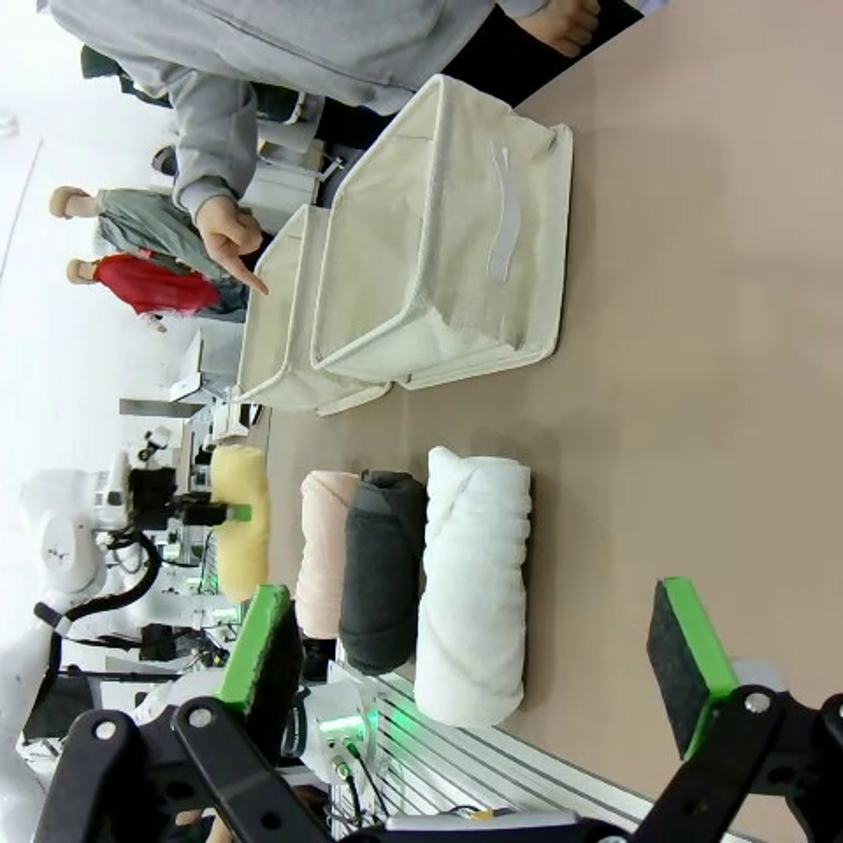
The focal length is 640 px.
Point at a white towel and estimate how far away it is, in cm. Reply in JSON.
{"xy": [475, 601], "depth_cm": 45.9}
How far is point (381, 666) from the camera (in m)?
0.62
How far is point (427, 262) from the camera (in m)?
0.44
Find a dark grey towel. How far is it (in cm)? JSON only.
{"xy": [385, 527], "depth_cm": 61.3}
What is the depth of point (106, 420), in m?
4.19
